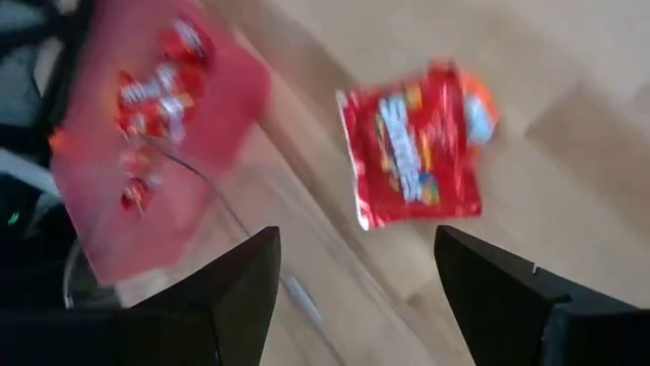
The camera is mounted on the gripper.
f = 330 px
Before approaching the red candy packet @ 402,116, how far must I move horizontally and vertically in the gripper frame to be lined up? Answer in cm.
Right: 3.0 centimetres / up: 2.5 centimetres

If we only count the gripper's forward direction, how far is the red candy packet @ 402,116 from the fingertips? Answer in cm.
~9.3 centimetres

